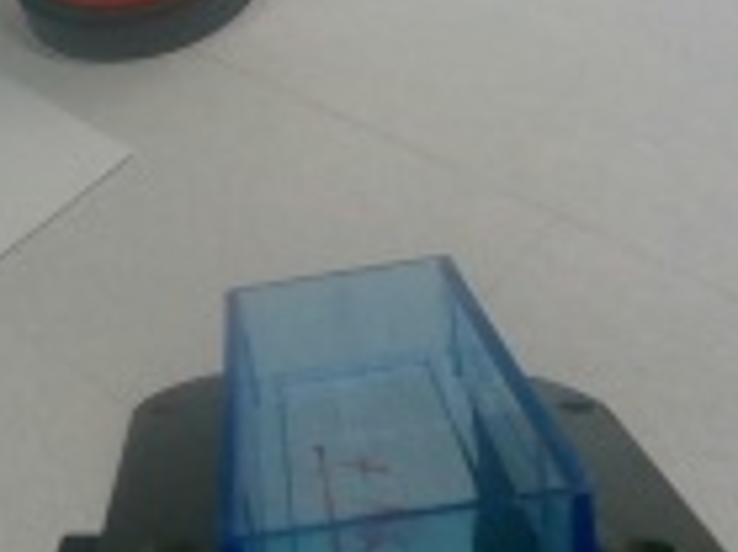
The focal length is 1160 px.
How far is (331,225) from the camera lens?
25.9 centimetres

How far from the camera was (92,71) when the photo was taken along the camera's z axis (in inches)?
12.01

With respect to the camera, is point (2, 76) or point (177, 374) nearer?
point (177, 374)

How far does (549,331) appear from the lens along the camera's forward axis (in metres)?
0.233

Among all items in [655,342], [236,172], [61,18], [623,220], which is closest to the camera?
[655,342]

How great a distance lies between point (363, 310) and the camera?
128 millimetres

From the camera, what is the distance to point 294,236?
0.258 metres

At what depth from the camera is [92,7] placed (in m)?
0.303

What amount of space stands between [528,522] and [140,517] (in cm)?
2.8

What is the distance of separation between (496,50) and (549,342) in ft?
0.304

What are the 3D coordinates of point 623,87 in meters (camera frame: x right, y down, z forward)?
(0.058, -0.042, 0.279)

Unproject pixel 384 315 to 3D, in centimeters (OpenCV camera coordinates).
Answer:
(0.1, 0.5, 12.5)

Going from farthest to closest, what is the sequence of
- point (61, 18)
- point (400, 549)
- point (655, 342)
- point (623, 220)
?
point (61, 18)
point (623, 220)
point (655, 342)
point (400, 549)

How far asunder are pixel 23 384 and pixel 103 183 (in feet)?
0.199

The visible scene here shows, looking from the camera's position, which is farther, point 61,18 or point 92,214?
point 61,18

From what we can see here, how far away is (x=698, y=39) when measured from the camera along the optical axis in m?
0.288

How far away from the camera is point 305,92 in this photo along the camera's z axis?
0.290 metres

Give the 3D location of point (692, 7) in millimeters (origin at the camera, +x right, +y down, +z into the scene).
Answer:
(77, -64, 296)

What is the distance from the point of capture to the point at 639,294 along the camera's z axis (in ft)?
0.779

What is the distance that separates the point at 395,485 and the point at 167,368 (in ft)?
0.520

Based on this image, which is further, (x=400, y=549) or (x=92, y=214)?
(x=92, y=214)

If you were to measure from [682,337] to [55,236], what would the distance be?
0.458ft

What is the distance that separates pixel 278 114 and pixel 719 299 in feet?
0.372
